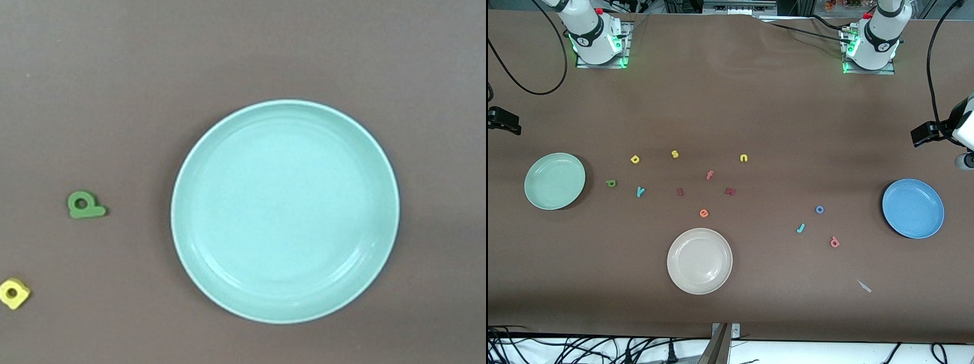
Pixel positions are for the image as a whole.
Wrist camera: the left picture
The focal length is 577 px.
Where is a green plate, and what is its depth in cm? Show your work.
Location: (286, 211)
Endpoints: (171, 211), (400, 211)
Apparent size = 400 - 171 = 229 px
Actual size ≈ 19.8 cm
Depth = focal length · actual size / apparent size = 577 · 19.8 / 229 = 49.9 cm
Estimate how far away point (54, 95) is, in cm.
49.9
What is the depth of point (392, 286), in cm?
54.2
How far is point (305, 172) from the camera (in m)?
0.51
